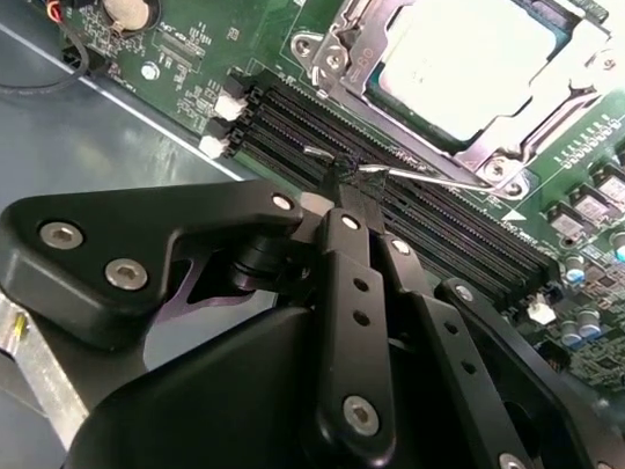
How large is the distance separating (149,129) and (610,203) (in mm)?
182

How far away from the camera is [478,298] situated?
12.1 cm

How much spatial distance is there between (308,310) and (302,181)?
0.375ft

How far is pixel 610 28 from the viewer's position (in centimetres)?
12.9

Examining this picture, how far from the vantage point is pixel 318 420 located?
0.061 m

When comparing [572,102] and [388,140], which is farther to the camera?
[388,140]

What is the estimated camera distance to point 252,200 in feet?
0.351

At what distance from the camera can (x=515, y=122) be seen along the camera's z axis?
0.492 feet

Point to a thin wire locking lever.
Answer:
[427, 178]

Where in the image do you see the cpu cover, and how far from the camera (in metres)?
(348,31), 0.150 metres

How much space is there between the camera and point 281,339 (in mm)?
79

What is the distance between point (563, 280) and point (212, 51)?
6.43 inches

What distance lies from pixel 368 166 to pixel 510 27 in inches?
2.37

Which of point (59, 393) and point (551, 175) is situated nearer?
point (59, 393)

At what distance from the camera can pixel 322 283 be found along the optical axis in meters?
0.091

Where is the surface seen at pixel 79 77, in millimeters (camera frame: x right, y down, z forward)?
(-93, -63, 180)

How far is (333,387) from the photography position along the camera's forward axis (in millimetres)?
65

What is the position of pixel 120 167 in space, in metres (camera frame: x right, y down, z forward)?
(-0.075, -0.026, 0.179)

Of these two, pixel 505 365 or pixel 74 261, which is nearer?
pixel 74 261
